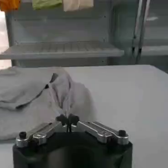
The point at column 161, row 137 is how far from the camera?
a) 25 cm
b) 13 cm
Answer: a
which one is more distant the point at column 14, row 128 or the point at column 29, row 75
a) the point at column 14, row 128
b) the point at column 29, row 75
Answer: b
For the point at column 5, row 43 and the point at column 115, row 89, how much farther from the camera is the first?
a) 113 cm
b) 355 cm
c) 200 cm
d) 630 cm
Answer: a
